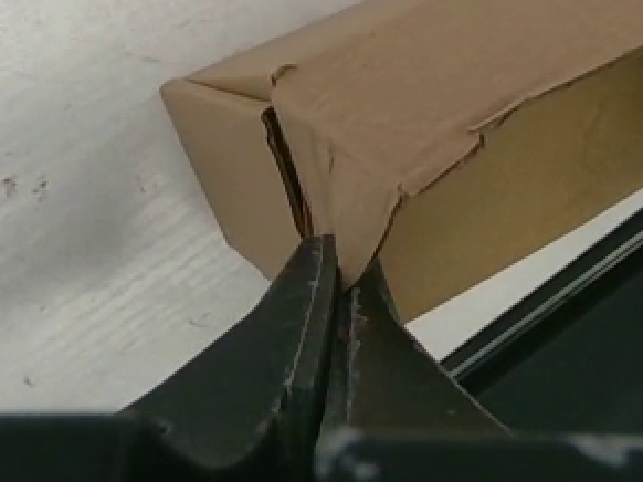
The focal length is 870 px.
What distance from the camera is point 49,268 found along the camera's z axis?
0.773 ft

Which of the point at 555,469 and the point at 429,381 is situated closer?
the point at 555,469

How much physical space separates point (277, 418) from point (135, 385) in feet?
0.597

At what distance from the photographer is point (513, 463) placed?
0.033 m

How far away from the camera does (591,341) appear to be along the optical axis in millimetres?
306

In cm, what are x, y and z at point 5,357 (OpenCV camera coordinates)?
(-8.3, 3.0, 23.6)

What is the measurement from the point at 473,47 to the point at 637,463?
0.403ft

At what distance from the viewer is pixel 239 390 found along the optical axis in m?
0.086

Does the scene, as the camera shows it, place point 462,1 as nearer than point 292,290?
No

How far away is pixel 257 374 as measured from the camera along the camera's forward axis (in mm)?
90

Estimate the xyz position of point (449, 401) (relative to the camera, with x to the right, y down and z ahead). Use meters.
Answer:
(0.012, 0.015, 0.083)

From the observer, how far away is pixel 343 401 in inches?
3.33

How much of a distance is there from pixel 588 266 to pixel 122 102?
0.169m

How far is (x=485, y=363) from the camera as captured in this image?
294 mm

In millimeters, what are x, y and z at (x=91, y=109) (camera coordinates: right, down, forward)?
(-60, -35, 231)

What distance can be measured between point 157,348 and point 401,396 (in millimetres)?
176

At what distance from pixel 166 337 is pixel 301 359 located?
0.163 meters

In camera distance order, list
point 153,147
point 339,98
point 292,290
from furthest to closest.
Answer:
point 153,147
point 339,98
point 292,290

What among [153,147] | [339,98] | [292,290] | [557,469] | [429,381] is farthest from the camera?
[153,147]

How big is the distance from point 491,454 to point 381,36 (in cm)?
13.2

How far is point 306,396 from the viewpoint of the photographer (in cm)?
8.5

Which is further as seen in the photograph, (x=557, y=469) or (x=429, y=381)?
(x=429, y=381)

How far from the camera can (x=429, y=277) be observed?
0.627 feet
